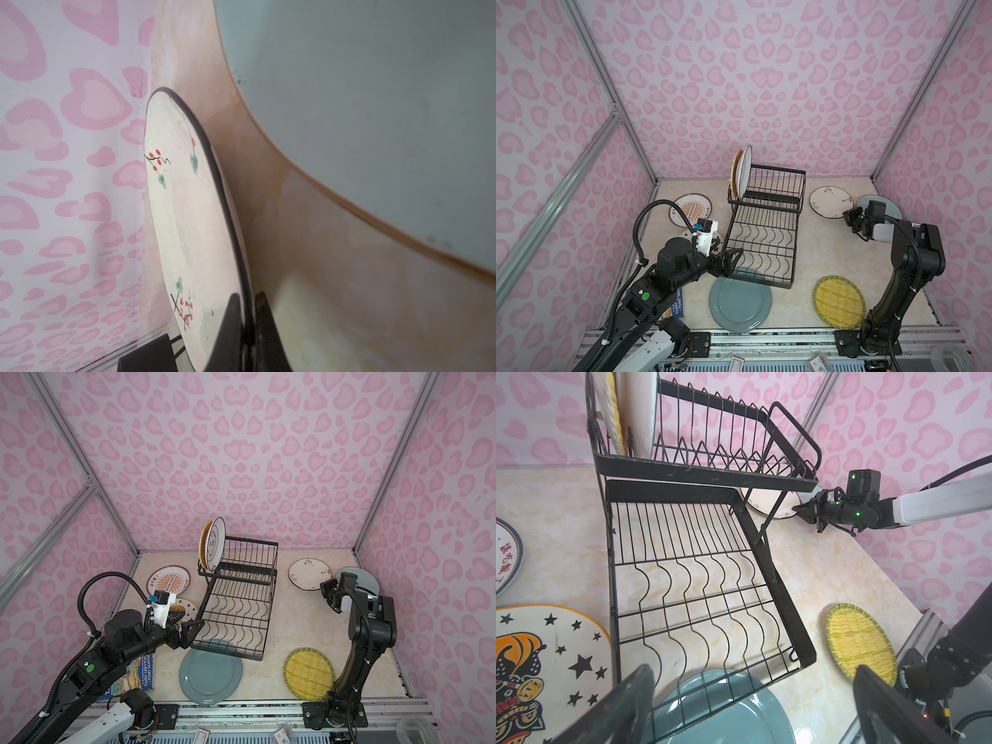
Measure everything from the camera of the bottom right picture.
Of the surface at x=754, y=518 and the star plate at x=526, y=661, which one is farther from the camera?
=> The surface at x=754, y=518 lies farther out.
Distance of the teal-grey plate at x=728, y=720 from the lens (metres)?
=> The teal-grey plate at x=728, y=720 sits about 0.301 m away.
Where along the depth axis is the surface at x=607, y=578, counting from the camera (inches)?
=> That's 14.4 in.
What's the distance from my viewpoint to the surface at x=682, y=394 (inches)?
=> Estimated at 13.0 in.
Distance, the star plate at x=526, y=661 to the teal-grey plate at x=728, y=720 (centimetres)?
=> I get 27.1 cm.
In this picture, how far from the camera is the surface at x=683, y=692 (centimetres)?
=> It's 29.1 cm away.
